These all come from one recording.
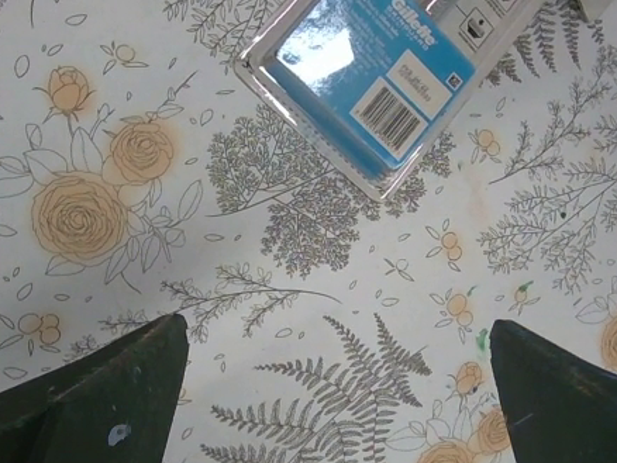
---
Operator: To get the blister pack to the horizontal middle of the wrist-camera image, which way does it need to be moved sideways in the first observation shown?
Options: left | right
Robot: left
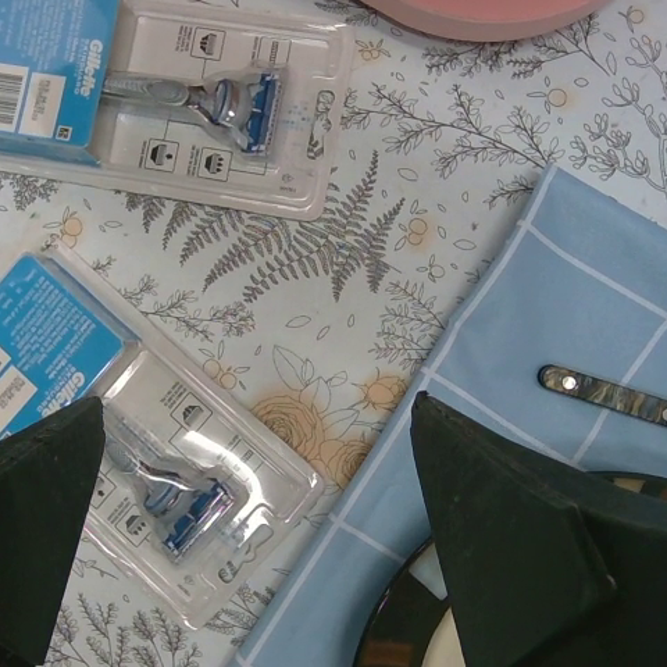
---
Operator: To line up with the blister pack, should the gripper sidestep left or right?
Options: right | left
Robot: left
